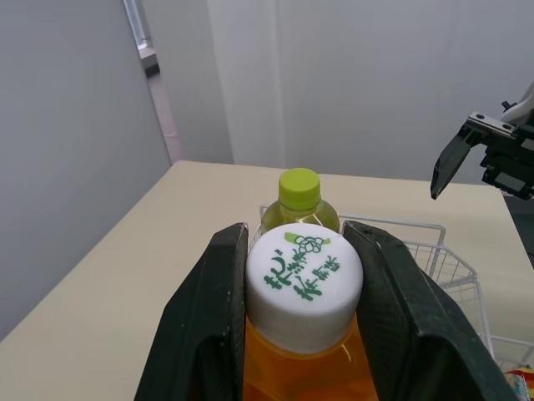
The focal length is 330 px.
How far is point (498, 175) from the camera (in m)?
0.25
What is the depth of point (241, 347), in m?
0.07
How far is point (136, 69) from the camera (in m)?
0.88
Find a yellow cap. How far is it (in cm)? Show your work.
Location: (299, 190)
Opposite edges: (299, 168), (299, 210)
Span in pixels = 210 − 168 = 42 px
Real span ≈ 3.0 cm
Depth = focal length × real span ÷ span in pixels = 330 × 3.0 ÷ 42 = 23.6 cm
